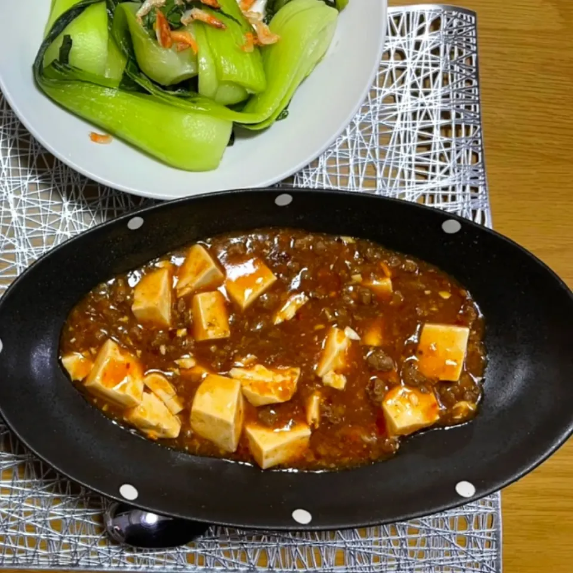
wondering how long the mapo tofu at x=281, y=351 is
No need to be exact. Say it as you would aloud.
eight inches
Quick one: is the tofu cube at x=218, y=411 under 0.5 inches wide?
no
Compute the depth of the green vegetable at x=148, y=125 in camera coordinates. No need to be exact. Say it as you would aloud.
seventeen inches
